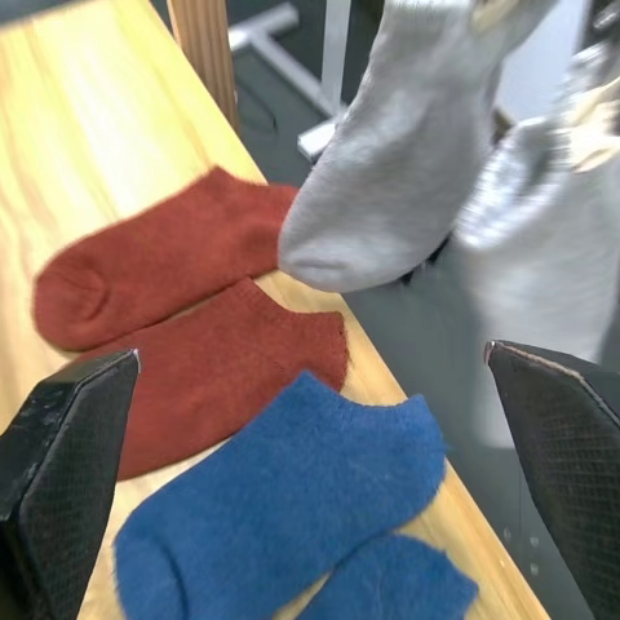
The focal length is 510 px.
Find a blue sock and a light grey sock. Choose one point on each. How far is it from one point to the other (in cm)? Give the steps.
Blue sock: at (327, 472), depth ≈ 25.4 cm
Light grey sock: at (384, 193), depth ≈ 23.3 cm
Gap in the image plane ≈ 13.7 cm
Depth gap = 25.4 − 23.3 = 2.1 cm
Distance = √(gap in the image plane² + depth gap²) = √(13.7² + 2.1²) = 13.9 cm
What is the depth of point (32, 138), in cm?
39.3
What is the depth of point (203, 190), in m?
0.350
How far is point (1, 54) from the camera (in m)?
0.445
